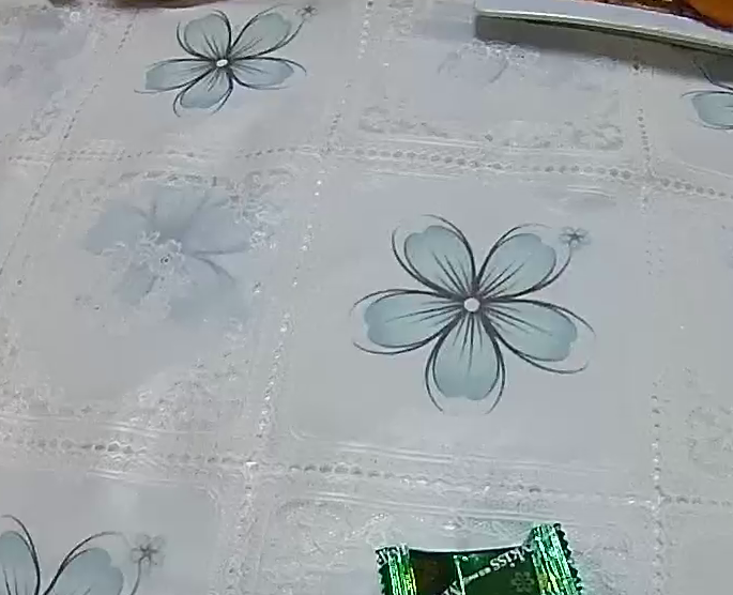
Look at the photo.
In this photo, of the point at (x=543, y=96) and the point at (x=692, y=448), the one closer to the camera is the point at (x=692, y=448).
A string stretched from the point at (x=80, y=198) to the point at (x=692, y=448) would measure 26.1 cm.
Comparing how far the point at (x=544, y=494) and the point at (x=198, y=125) are from the camera, the farther is the point at (x=198, y=125).
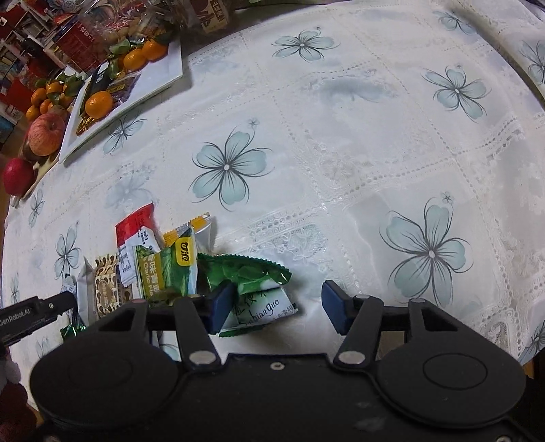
In this photo, of the point at (x=174, y=47) and the point at (x=408, y=351), the one closer to the camera is the point at (x=408, y=351).
A string stretched from the point at (x=213, y=215) to the point at (x=174, y=47) would measure 28.4 cm.
Comparing how far the point at (x=423, y=212) and the point at (x=213, y=215) are from the camera, the farther is the point at (x=213, y=215).
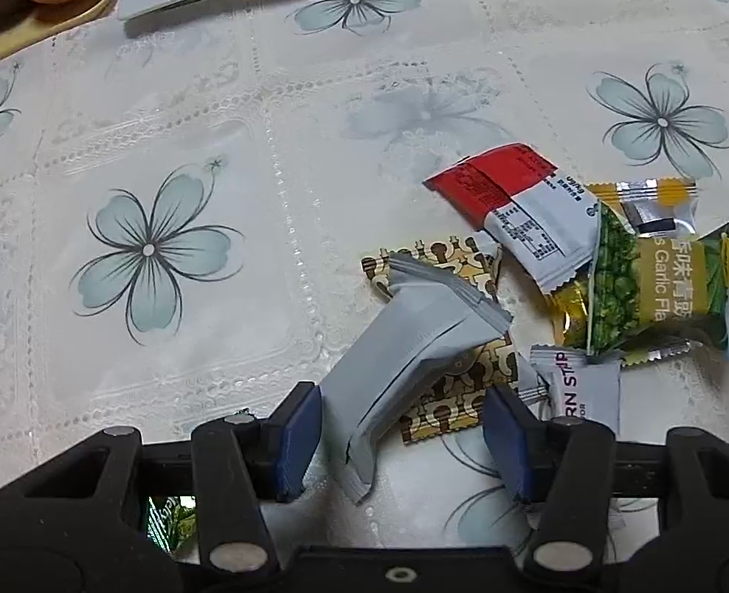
In this photo, of the point at (x=347, y=269) and the point at (x=274, y=438), the one closer to the camera is the point at (x=274, y=438).
A string stretched from the point at (x=54, y=69) to the point at (x=160, y=198) would measure 14.4 cm.
Comparing how far the point at (x=160, y=198) and the point at (x=54, y=69) are from the camera, the farther is the point at (x=54, y=69).
